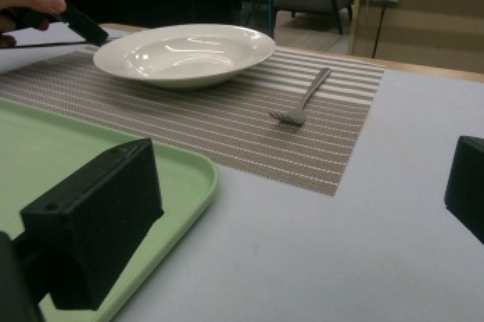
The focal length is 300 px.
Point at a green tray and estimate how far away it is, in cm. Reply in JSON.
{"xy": [43, 143], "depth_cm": 25.4}
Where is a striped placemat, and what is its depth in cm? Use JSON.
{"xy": [212, 121], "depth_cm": 29.3}
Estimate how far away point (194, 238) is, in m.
0.183
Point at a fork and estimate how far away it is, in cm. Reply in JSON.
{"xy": [294, 117], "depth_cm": 29.5}
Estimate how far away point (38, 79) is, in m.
0.373
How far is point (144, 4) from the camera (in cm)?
122.4
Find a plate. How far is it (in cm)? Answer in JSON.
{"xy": [186, 56], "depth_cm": 42.3}
